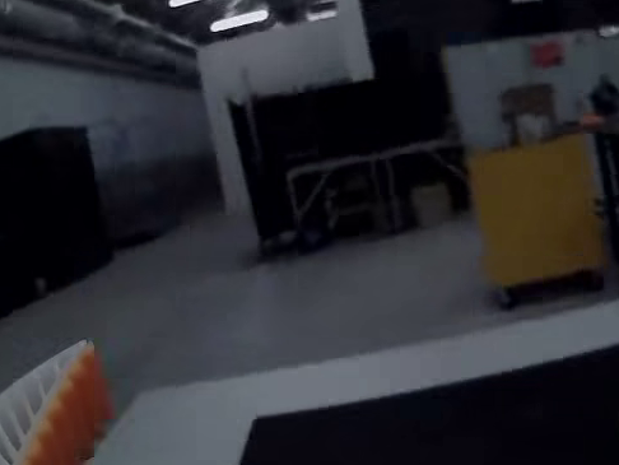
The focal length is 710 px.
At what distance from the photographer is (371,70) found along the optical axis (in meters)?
6.654

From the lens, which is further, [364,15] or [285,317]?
[364,15]

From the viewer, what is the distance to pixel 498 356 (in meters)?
0.981

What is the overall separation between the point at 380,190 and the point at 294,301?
208.1 centimetres

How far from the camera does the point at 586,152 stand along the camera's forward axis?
3.567m

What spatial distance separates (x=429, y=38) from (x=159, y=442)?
615.0 centimetres

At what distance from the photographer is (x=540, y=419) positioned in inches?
28.51

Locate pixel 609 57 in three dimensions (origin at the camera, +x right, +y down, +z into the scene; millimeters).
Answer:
(2760, -1654, 5879)

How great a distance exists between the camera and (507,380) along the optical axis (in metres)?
0.864

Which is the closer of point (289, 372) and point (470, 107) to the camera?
point (289, 372)

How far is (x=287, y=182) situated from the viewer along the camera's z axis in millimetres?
6682

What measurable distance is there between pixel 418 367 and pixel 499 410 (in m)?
0.242

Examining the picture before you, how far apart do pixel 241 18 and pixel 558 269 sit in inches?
263.57

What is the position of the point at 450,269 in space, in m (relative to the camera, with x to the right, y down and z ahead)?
(0.992, 0.260, 4.907)

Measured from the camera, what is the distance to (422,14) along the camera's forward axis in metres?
6.492

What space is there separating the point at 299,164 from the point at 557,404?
19.575ft

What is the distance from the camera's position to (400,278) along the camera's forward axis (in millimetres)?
4925

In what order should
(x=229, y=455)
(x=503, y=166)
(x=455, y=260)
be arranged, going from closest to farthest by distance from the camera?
(x=229, y=455), (x=503, y=166), (x=455, y=260)

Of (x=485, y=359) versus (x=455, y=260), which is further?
(x=455, y=260)

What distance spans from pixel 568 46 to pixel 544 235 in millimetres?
3051

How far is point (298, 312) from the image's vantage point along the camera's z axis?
4568mm

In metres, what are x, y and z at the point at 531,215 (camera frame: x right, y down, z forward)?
(1.203, -0.094, 3.682)

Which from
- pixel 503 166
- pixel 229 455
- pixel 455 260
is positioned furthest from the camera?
pixel 455 260
